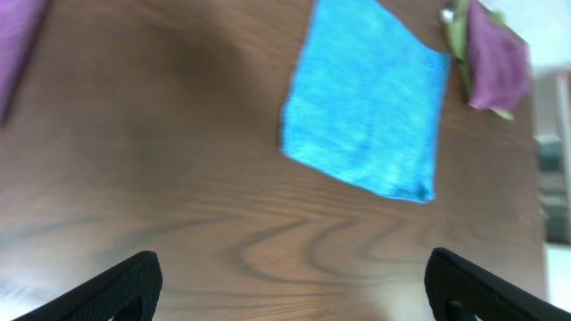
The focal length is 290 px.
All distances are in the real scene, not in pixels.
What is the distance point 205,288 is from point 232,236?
0.06 meters

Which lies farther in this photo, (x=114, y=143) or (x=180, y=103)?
(x=180, y=103)

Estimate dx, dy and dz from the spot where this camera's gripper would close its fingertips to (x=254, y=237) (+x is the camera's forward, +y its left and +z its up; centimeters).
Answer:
(22.3, 3.6, -5.0)

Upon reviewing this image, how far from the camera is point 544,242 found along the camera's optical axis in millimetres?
783

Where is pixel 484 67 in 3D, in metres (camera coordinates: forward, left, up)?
(0.563, -0.385, 0.185)

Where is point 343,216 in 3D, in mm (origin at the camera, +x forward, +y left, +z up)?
(393, -76, -74)

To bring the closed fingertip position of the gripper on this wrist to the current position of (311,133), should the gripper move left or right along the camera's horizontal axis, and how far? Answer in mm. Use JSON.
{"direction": "right", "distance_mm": 32}

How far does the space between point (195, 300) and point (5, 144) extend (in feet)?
0.66

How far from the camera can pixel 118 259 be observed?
0.25 metres

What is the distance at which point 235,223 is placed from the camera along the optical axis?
308 millimetres

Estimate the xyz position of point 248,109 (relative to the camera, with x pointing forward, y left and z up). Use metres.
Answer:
(0.329, 0.045, 0.059)

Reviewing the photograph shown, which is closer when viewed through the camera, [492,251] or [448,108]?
[448,108]

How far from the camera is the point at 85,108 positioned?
24.4 centimetres

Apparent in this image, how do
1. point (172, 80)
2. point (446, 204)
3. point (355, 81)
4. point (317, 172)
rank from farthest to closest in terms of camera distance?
point (446, 204)
point (355, 81)
point (317, 172)
point (172, 80)

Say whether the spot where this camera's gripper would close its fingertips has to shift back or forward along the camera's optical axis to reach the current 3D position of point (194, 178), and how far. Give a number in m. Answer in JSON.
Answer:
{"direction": "forward", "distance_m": 0.194}

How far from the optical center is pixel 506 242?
0.66 m

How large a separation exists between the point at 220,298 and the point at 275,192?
0.409ft

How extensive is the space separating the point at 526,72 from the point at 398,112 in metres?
0.40

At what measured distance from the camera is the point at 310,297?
0.35 m

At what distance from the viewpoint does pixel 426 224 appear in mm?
494

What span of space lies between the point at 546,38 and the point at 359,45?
0.84 m

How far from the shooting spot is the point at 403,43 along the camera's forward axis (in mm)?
508

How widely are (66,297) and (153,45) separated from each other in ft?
0.88

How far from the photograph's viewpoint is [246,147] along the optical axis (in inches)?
12.74

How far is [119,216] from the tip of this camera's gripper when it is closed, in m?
0.21

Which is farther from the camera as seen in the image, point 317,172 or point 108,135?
point 317,172

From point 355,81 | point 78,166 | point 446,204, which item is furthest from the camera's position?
point 446,204
